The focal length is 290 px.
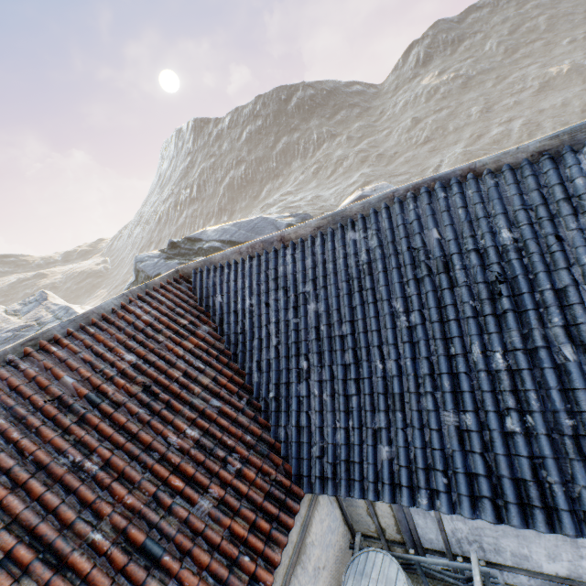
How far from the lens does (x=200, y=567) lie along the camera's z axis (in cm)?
295

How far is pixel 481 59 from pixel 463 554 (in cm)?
9853

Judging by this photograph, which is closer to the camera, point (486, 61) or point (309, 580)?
point (309, 580)

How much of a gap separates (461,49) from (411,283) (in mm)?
108738

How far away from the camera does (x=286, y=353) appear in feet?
15.1

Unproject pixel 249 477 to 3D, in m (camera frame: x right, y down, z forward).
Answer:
(-0.56, 2.36, 3.74)

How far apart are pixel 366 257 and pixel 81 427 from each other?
14.0ft

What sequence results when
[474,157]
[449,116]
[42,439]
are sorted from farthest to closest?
[449,116]
[474,157]
[42,439]

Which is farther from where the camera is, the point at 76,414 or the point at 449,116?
the point at 449,116

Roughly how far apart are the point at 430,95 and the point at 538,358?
279 feet

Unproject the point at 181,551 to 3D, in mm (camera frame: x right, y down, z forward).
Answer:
(-1135, 2638, 2988)

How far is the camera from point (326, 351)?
13.9 feet

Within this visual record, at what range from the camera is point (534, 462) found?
2.80 metres

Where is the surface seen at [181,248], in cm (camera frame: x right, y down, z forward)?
(-839, -335, 2211)

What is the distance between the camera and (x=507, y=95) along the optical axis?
5319 centimetres

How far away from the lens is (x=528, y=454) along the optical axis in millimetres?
2822

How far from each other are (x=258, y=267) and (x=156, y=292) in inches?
86.0

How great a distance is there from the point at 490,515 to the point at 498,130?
5695cm

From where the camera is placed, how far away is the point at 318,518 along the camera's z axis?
4.31 metres

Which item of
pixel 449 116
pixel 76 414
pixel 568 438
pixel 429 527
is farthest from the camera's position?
pixel 449 116

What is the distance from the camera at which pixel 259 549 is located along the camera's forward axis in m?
3.20

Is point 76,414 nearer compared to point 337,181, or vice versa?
point 76,414

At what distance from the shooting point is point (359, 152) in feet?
205
